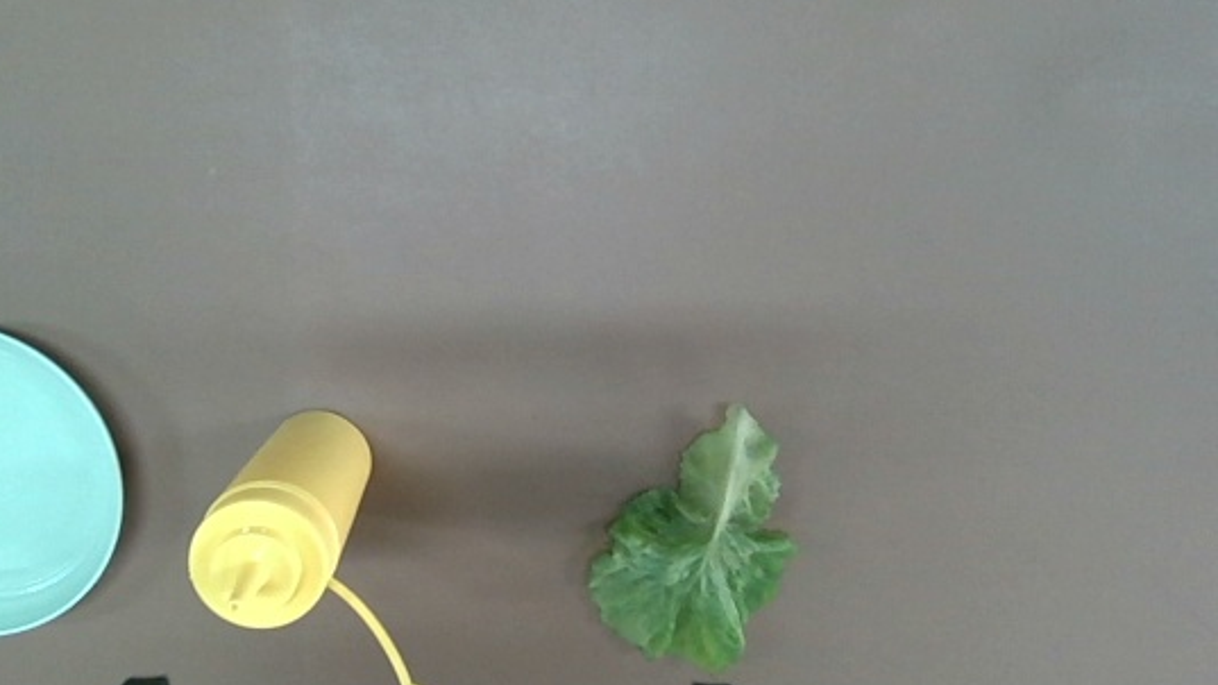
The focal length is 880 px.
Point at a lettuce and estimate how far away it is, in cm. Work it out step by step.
Location: (697, 563)
Edge pixels: (642, 652), (762, 429)
Apparent span = sqrt((762 - 642)^2 + (652 - 429)^2) = 253 px
Real span: about 16.3 cm
Depth = focal length * real span / apparent span = 880 * 16.3 / 253 = 56.7 cm
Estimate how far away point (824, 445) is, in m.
0.546
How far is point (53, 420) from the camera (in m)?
0.536
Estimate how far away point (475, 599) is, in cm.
56.8
